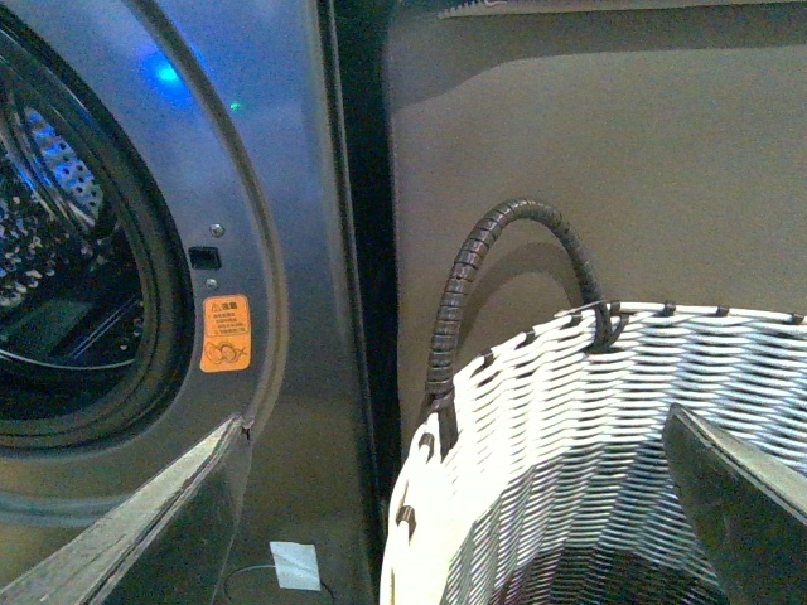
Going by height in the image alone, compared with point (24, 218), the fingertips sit lower.
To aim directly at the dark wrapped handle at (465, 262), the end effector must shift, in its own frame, down.
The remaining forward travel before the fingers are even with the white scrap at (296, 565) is 19.5 centimeters.
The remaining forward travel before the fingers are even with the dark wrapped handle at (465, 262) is 13.4 centimeters.
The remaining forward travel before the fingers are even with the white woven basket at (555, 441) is 18.0 centimeters.
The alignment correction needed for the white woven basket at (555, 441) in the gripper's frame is 9.6 centimeters right and 18.5 centimeters down.
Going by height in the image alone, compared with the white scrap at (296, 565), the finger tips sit higher.
